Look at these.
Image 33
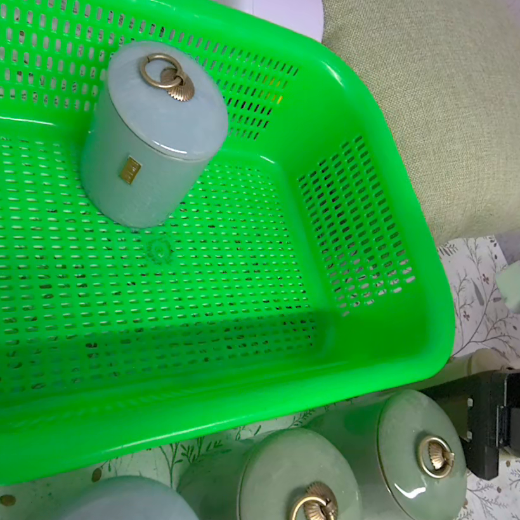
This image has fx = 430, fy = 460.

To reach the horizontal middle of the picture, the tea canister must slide right.
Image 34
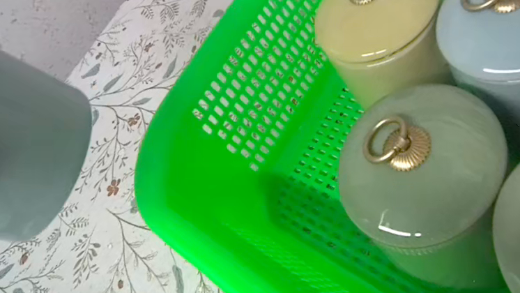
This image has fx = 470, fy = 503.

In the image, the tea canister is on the right.
